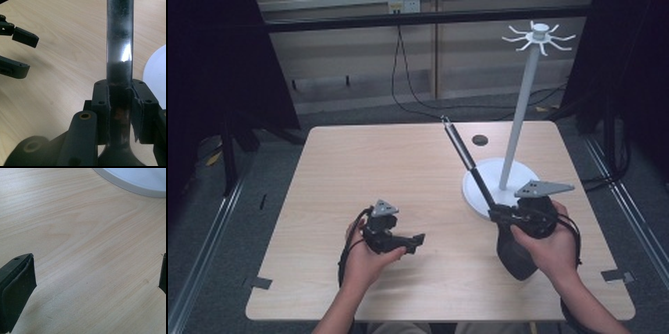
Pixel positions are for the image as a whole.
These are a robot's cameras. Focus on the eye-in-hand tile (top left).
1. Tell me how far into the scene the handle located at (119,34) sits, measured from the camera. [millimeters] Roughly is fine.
Roughly 84 mm from the viewpoint.
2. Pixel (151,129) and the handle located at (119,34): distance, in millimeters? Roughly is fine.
Best guess: 55 mm.
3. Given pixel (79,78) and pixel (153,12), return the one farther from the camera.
Pixel (153,12), by depth.
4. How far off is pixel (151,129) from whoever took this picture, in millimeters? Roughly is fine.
Pixel (151,129) sits about 73 mm away.
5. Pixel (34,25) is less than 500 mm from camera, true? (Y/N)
Y
